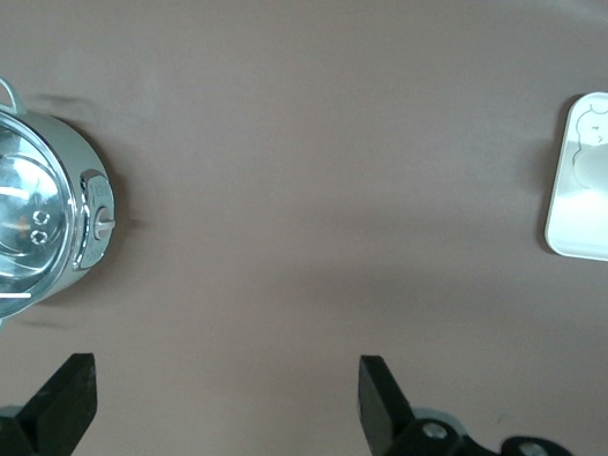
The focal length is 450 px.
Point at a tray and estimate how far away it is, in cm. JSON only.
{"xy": [575, 231], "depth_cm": 60.6}
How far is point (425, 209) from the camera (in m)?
0.615
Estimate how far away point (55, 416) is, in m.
0.123
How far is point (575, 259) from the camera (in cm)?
61.9
